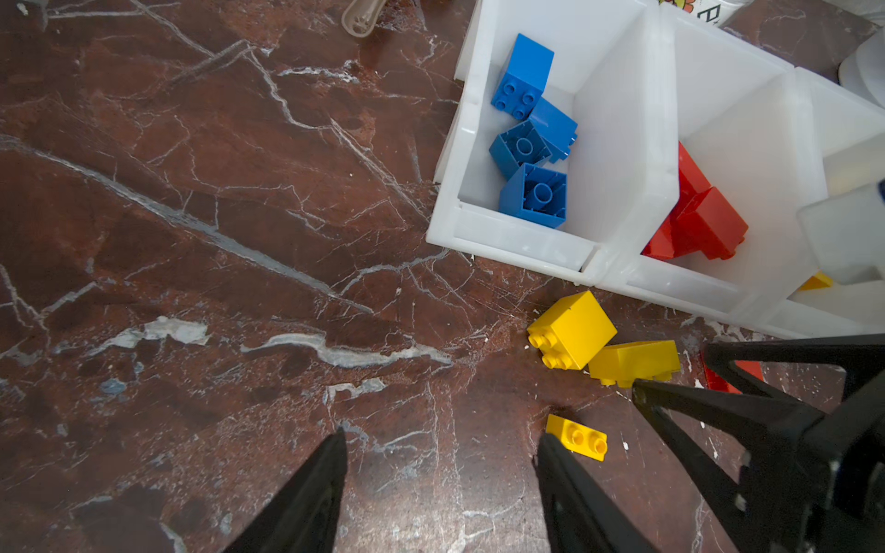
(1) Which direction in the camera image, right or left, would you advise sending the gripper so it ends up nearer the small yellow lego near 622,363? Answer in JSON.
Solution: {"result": "right"}
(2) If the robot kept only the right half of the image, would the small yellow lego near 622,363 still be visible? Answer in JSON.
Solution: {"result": "yes"}
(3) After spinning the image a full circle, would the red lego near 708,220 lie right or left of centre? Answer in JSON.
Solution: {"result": "right"}
